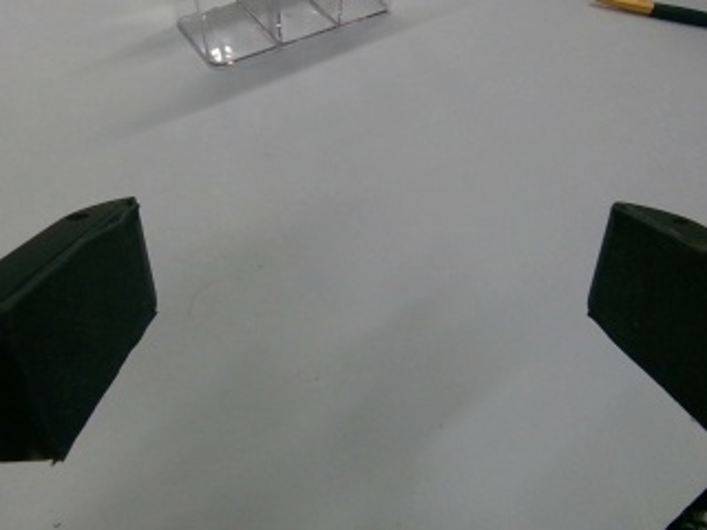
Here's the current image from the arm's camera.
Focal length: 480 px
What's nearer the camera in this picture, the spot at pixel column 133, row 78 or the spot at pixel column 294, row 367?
spot at pixel column 294, row 367
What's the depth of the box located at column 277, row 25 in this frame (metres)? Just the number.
0.267
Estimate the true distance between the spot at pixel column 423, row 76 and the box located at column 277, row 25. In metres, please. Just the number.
0.087
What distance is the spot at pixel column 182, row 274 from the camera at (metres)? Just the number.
0.193
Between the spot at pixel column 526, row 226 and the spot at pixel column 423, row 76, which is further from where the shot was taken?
spot at pixel column 423, row 76
